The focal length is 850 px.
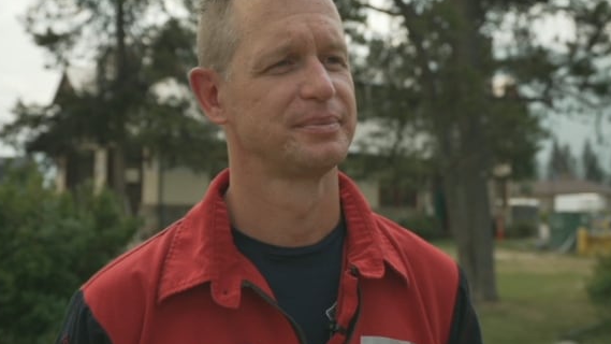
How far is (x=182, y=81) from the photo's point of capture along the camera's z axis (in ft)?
83.8

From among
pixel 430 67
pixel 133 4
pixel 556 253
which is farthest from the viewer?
pixel 556 253

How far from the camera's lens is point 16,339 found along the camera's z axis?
817 centimetres

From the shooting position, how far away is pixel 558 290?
767 inches

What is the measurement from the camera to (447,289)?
83.4 inches

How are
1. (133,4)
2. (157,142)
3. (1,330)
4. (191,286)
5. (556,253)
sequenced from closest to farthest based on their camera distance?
(191,286) < (1,330) < (133,4) < (157,142) < (556,253)

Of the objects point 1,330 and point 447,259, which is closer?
point 447,259

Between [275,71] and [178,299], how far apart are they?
1.84 ft

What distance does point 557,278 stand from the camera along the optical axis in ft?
73.6

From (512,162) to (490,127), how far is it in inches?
147

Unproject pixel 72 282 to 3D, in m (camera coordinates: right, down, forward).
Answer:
(-2.26, 1.07, 8.31)

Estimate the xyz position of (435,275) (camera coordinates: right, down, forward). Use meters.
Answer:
(0.32, 0.26, 2.12)

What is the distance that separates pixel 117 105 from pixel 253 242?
98.8 feet

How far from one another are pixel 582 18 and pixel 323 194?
49.6 ft

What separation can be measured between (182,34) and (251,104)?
20989 mm

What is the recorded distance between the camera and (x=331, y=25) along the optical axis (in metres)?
2.02

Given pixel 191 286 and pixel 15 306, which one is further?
pixel 15 306

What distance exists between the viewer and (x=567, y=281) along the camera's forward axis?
858 inches

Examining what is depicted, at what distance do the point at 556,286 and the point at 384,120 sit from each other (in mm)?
7969

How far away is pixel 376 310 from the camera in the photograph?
199 cm

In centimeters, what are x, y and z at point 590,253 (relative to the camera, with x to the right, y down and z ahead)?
(1023, 292, 3042)

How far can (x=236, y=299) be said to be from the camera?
186cm
